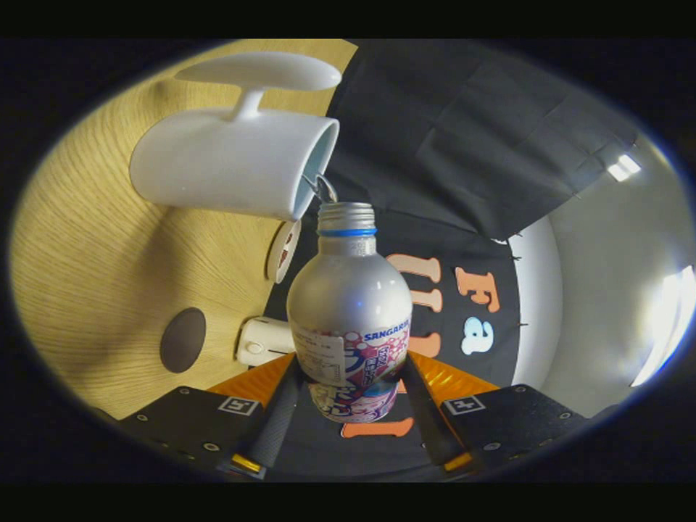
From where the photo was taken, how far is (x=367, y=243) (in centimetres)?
10.9

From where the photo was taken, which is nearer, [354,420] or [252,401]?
[252,401]

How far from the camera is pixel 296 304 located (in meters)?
0.11

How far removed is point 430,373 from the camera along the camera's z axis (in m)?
0.11

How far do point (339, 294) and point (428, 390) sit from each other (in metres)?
0.07

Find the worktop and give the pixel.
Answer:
(93,275)

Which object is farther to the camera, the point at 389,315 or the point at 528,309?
the point at 528,309

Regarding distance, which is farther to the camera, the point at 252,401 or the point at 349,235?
the point at 349,235

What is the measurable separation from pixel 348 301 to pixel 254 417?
6.7 centimetres

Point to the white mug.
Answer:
(231, 170)

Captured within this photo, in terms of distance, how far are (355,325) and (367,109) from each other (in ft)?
2.69

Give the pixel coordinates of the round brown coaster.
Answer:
[182,339]

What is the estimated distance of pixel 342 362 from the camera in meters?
0.10

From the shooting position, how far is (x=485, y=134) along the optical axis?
0.63 meters

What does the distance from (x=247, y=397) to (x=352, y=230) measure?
0.329ft

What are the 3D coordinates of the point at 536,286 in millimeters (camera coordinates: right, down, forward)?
(1367, 194, 1308)

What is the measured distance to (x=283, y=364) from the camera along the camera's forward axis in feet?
0.41

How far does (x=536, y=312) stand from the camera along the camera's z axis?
125.7 cm

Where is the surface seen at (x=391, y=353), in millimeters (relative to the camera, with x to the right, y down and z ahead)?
(22, 52, 108)

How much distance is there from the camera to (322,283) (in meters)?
0.10
